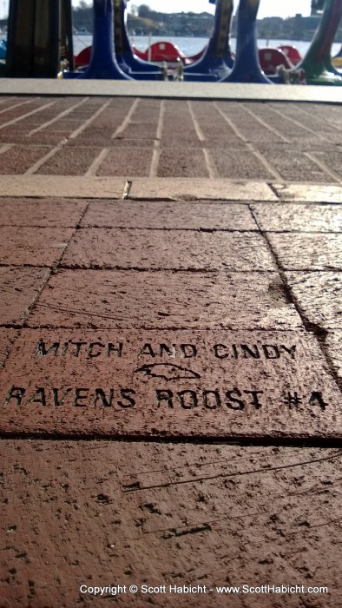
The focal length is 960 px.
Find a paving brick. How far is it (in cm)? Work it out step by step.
Location: (164, 301)
Edges: (39, 299), (292, 304)
Size in pixels = sqrt((292 - 39)**2 + (304 - 299)**2) = 253 px
Real size ~ 20.0 cm
Distance = focal length * real size / size in pixels = 960 * 20.0 / 253 = 75.9 cm
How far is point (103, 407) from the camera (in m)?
0.642
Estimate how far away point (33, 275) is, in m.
0.798
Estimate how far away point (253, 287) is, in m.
0.784
